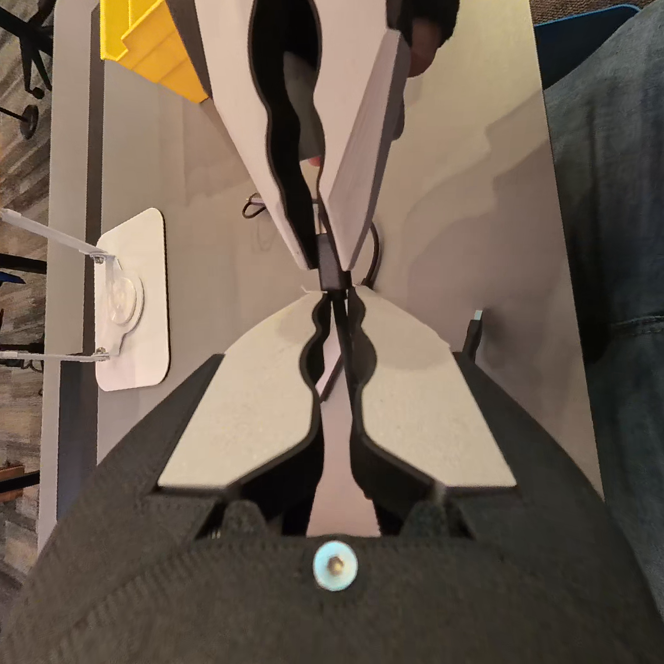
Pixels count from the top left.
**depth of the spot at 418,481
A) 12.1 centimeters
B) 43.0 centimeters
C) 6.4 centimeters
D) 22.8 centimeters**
C

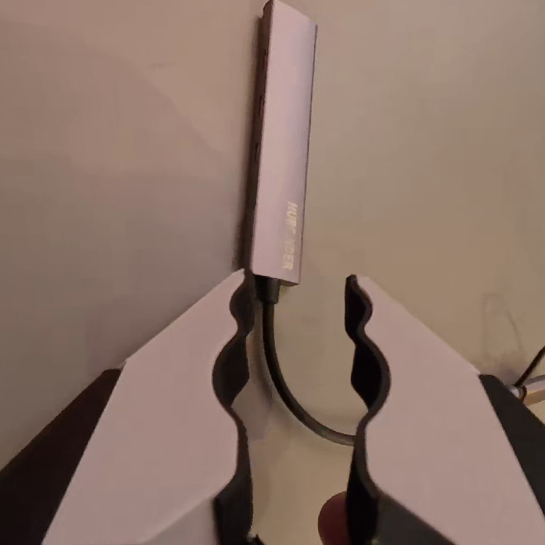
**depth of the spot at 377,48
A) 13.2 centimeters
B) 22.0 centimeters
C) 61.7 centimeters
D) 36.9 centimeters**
B

